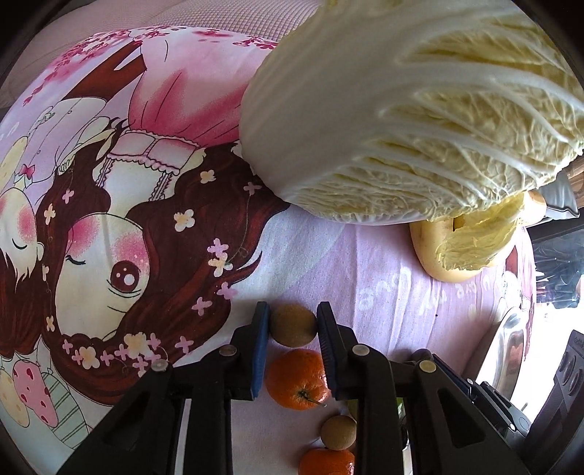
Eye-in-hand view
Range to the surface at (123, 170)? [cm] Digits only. 10.2
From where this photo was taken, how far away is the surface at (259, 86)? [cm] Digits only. 8.1
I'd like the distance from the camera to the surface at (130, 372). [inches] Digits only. 3.1
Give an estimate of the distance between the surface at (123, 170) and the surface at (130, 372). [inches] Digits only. 4.5
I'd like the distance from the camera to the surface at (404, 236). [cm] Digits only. 15.7
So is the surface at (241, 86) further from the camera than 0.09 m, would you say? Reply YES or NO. YES
